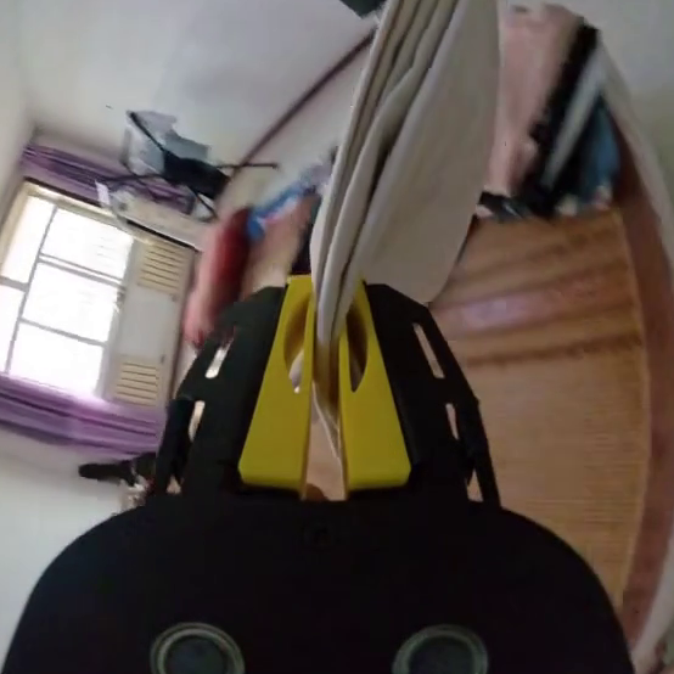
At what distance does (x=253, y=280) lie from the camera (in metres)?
1.28

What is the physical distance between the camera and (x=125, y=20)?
1.61 metres

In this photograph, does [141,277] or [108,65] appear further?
[141,277]

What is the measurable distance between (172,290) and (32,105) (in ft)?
9.80

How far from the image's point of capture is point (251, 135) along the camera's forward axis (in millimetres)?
3075

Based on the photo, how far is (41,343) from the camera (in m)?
3.37

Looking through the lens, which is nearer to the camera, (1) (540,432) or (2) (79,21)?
(1) (540,432)

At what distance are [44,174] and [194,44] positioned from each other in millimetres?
2800

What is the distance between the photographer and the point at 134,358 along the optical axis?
401.4 cm

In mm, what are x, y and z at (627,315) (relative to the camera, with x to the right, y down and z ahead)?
(394, -10, 374)

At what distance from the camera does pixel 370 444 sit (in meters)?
0.07

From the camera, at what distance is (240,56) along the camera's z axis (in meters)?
2.11

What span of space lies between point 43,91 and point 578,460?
15.427 ft

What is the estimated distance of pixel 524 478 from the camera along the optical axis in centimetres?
46.2

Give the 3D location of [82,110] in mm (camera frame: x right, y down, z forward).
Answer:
(-2775, -2328, 2523)

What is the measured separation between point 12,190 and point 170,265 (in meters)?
2.44

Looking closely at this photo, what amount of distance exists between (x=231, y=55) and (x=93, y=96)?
1673mm

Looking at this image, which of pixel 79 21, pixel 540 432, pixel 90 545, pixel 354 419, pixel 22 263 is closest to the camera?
pixel 90 545

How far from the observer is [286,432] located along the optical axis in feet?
0.25

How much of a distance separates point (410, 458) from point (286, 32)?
2.94 metres

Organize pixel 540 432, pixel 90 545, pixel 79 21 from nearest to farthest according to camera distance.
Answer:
pixel 90 545, pixel 540 432, pixel 79 21

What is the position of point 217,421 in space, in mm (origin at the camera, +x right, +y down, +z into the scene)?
(-26, 20, 74)

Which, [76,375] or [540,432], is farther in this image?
[76,375]
